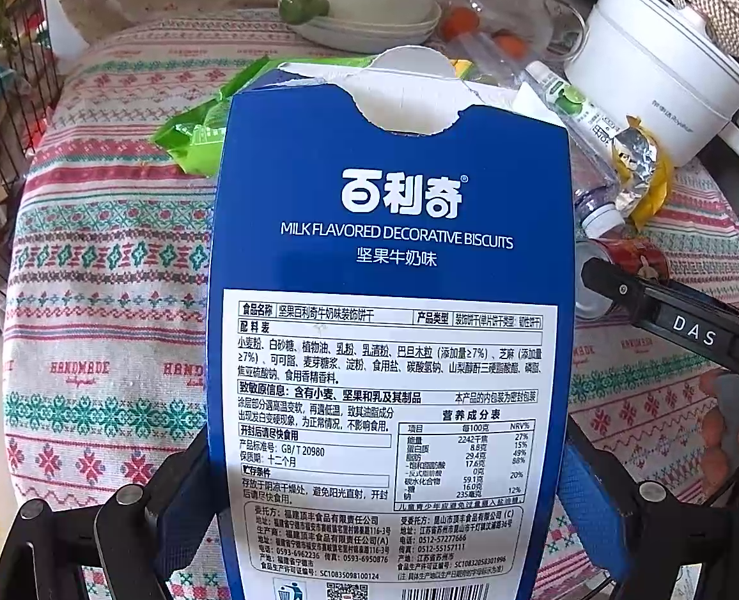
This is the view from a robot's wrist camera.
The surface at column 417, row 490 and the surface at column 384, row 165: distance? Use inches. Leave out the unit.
3.0
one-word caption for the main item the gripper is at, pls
Biscuits
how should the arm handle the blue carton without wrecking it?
Grip it gently by both sides and keep it upright, since the cardboard can crush and the top is torn open.
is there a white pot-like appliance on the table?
Yes, there's a white one at the upper right.
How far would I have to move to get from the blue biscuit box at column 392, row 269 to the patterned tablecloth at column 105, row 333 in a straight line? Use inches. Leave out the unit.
6.4
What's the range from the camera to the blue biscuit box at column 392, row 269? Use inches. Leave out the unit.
3.4
